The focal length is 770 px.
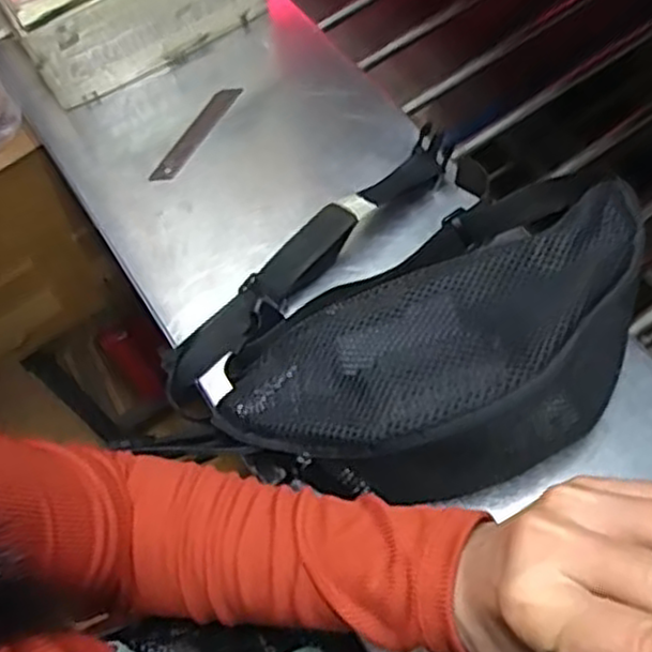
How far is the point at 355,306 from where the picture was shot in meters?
0.440

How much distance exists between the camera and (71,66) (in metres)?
0.579

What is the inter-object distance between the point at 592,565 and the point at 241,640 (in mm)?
277

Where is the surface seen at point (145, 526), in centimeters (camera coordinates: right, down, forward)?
(-8.6, 9.5, 37.4)

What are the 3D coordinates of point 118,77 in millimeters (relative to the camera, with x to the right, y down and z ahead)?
(-168, -200, 611)

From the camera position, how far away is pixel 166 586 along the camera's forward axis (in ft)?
1.226

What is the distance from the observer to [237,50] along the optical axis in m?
0.648

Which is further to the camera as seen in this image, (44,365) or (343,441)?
(44,365)

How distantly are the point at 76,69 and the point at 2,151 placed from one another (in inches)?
6.95

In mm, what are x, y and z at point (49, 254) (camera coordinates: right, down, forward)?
(-297, -77, 826)

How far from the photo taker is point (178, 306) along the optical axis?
1.716 ft

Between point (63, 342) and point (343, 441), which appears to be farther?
point (63, 342)

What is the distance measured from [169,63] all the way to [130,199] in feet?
0.436

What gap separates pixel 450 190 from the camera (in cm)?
53.9

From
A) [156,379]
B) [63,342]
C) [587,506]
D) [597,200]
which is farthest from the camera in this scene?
[156,379]

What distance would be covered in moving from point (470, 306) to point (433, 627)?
0.562ft

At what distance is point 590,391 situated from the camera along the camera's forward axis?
431 millimetres

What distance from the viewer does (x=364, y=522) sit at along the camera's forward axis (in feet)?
1.117

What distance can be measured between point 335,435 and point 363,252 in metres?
0.177

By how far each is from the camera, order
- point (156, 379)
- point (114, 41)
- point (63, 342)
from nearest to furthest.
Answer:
point (114, 41) → point (63, 342) → point (156, 379)

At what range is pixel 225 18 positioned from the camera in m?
0.622

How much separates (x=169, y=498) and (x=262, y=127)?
318 millimetres
